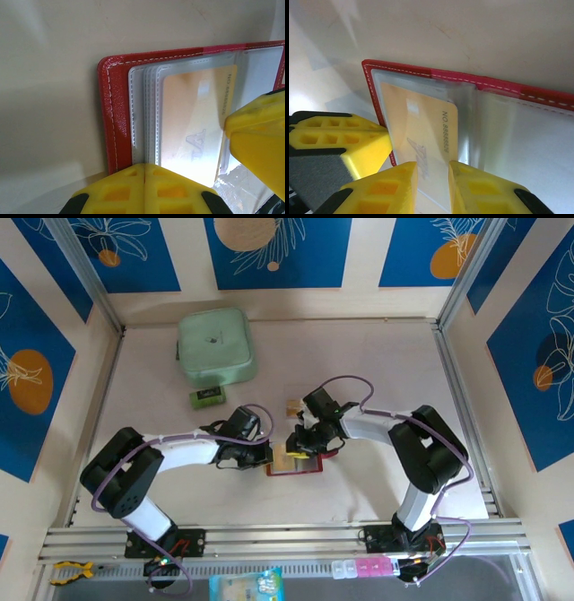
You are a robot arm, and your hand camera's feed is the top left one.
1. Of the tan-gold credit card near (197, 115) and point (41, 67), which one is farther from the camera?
tan-gold credit card near (197, 115)
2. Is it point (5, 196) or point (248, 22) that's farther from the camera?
point (248, 22)
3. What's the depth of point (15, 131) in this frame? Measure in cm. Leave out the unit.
6.3
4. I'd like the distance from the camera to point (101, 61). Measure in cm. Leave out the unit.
7.0
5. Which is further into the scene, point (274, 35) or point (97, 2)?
point (274, 35)
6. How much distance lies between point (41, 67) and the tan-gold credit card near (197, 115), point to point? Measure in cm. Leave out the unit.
7.8
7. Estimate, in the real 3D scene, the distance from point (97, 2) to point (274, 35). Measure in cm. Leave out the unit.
15.0
